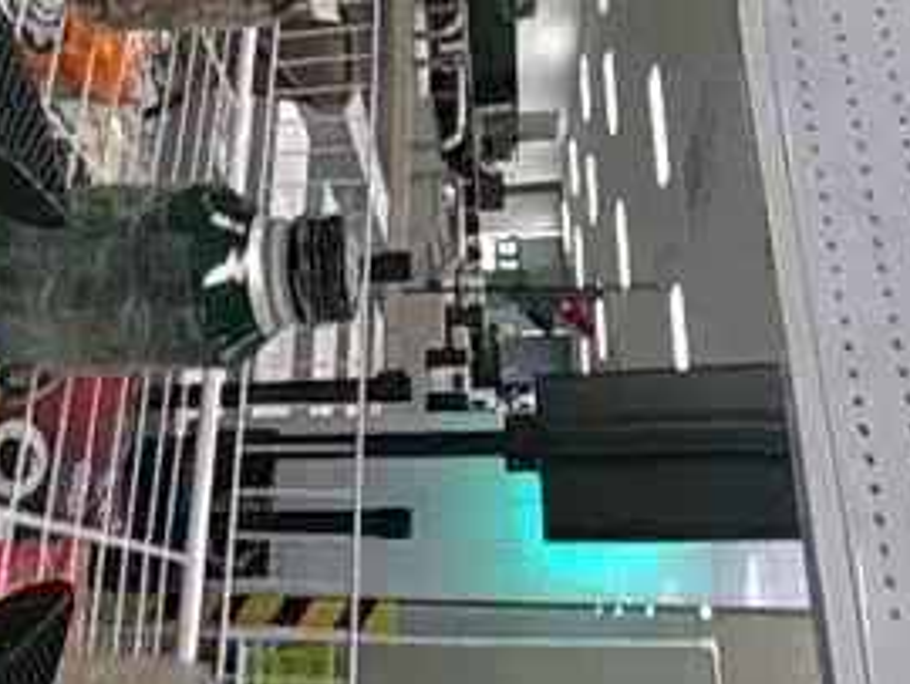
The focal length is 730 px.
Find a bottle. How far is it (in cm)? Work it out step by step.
Position in the image: (176, 277)
Opposite edges: (158, 190), (158, 365)
Size in the image = 365 - 190 = 175 px
Actual size ≈ 5.7 cm
Depth = focal length * actual size / size in the image = 730 * 5.7 / 175 = 23.8 cm
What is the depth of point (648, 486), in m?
1.33
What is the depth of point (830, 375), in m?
0.40
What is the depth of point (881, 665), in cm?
35.5
